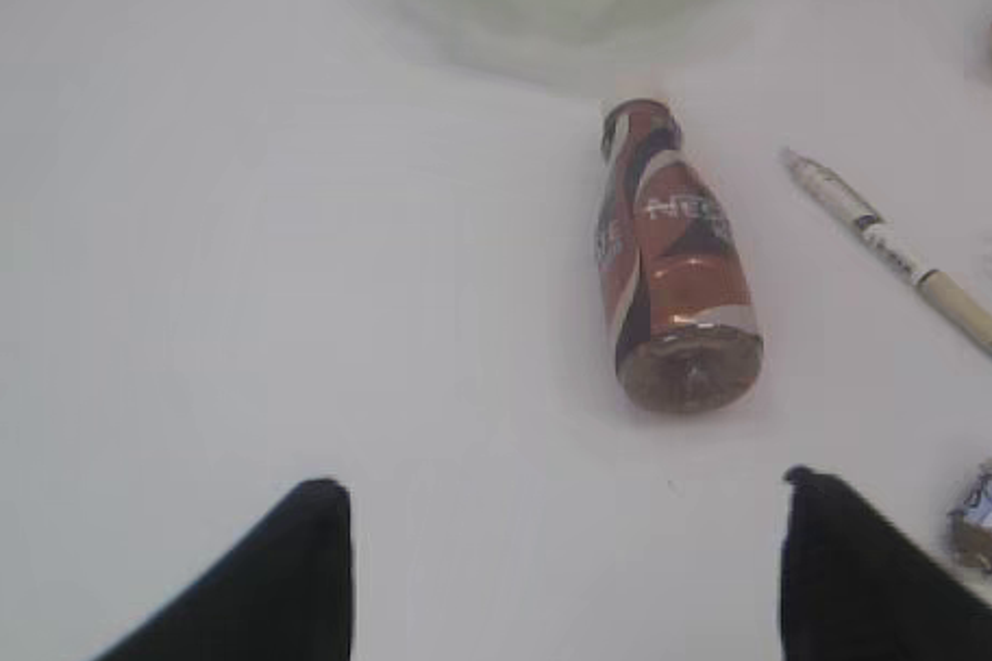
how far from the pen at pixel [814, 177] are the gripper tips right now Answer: 40.1 centimetres.
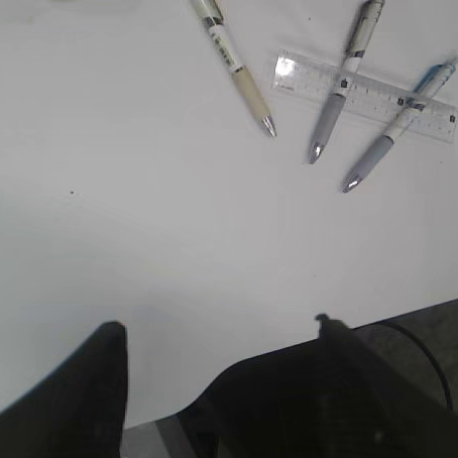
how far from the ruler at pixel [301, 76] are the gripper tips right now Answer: 29.9 centimetres.
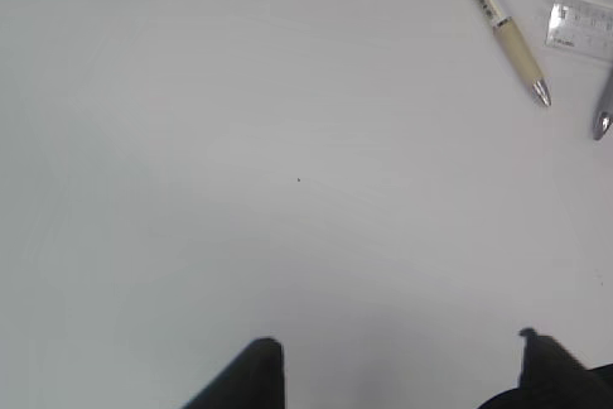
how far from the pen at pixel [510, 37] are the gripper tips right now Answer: 27.5 centimetres.
